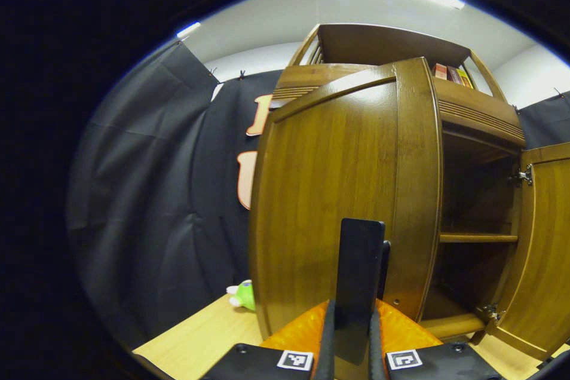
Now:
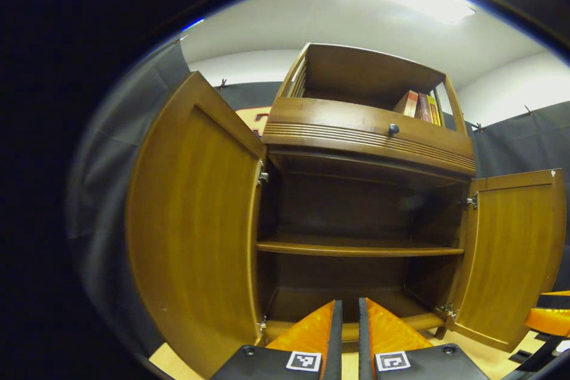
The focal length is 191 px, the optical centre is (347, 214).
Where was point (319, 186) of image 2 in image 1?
hidden
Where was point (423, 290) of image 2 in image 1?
[465, 285]
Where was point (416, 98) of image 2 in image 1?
[445, 71]
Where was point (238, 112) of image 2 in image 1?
[259, 98]
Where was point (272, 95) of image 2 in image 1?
hidden
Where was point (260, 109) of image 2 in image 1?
hidden
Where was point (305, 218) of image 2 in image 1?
hidden
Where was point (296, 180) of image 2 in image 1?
hidden
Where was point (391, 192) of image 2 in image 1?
hidden
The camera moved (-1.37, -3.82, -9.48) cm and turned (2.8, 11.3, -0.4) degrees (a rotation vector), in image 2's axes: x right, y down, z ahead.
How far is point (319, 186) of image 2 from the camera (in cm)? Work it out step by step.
In image 1: hidden, so can't triangulate
Depth ~ 71.6 cm
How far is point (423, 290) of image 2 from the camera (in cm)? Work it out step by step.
In image 1: (465, 285)
Lens distortion: too large to triangulate
Depth ~ 65.3 cm
